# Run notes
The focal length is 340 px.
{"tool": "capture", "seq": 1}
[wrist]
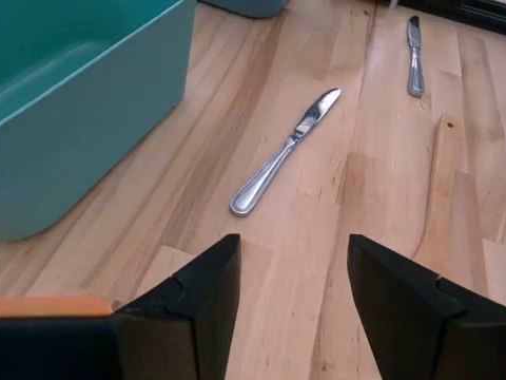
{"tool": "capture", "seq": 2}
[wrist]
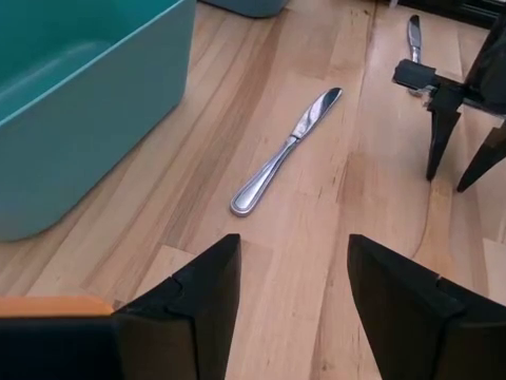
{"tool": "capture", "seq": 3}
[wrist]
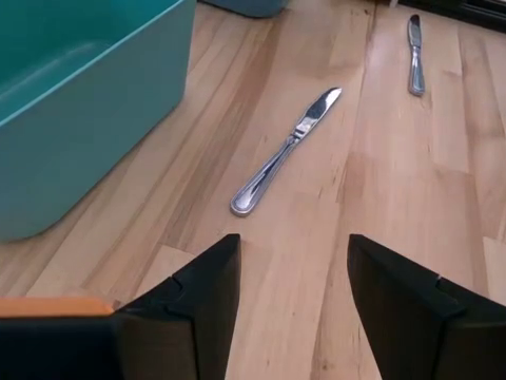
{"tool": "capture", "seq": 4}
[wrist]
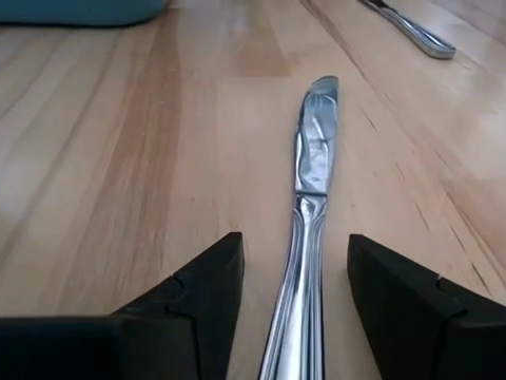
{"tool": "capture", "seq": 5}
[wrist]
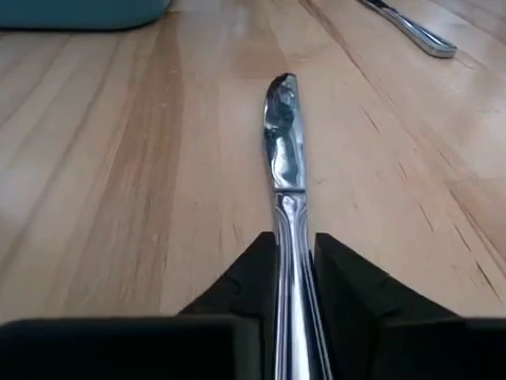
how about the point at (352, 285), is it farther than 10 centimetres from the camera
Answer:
No
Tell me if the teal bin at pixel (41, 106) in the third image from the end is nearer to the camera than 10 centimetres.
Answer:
No
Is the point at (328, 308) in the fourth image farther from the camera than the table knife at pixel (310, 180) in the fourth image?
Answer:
No
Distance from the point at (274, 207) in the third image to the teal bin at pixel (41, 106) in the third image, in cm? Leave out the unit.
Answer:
18.5
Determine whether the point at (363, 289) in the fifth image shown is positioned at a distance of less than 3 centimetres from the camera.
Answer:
No
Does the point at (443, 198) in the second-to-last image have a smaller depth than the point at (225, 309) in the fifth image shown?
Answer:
No
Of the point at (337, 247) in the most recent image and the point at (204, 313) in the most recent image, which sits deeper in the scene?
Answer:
point at (337, 247) in the most recent image
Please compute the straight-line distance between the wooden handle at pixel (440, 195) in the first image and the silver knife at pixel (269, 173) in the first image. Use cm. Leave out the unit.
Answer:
17.3
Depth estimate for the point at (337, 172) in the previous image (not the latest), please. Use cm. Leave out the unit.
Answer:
14.5
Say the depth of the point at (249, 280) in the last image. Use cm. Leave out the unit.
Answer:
7.4
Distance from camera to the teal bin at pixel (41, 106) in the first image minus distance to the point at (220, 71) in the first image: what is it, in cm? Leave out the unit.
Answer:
-21.6
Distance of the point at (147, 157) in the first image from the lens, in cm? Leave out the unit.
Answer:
31.7
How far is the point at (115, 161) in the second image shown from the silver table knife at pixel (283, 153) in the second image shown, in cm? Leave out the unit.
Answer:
15.4
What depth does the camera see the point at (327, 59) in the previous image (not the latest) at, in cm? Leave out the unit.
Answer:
22.3
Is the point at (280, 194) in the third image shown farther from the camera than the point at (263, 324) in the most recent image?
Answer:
Yes
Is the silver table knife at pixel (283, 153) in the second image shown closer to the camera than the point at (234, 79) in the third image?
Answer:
Yes
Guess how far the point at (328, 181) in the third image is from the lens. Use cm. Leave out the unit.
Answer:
32.4
